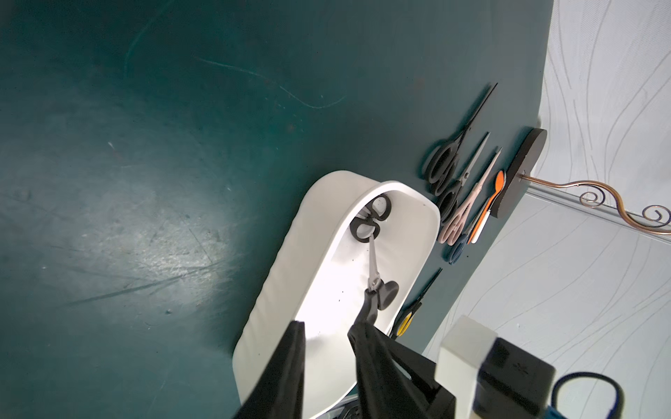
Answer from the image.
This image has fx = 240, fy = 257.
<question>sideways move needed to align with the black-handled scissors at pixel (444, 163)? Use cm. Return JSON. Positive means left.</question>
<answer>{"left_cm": -15.4}</answer>
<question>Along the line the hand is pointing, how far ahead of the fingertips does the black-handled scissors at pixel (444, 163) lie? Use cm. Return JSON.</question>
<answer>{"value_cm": 25.1}</answer>
